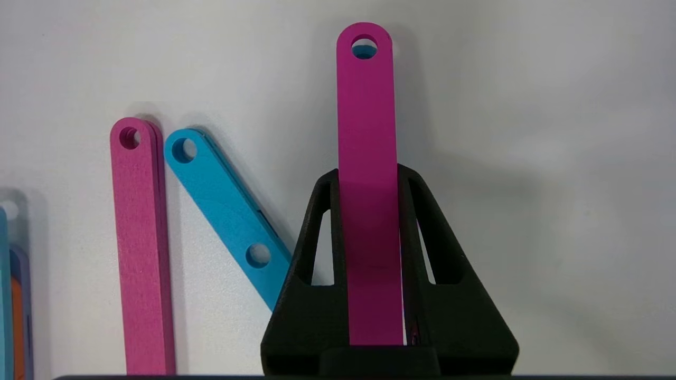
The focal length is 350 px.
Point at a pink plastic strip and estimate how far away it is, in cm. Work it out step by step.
Position in the image: (367, 133)
Endpoints: (339, 185), (396, 183)
Apparent size = √((396 - 339)² + (185 - 183)²) = 57 px
True size ≈ 2.0 cm
Distance from the camera = focal length · true size / apparent size = 350 · 2.0 / 57 = 12.3 cm
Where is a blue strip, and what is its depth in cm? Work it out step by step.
Position in the image: (205, 173)
Endpoints: (213, 227), (253, 199)
Apparent size = √((253 - 213)² + (227 - 199)²) = 49 px
True size ≈ 1.9 cm
Distance from the camera = focal length · true size / apparent size = 350 · 1.9 / 49 = 13.6 cm
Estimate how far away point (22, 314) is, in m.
0.151
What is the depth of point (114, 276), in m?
0.149
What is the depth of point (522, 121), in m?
0.130
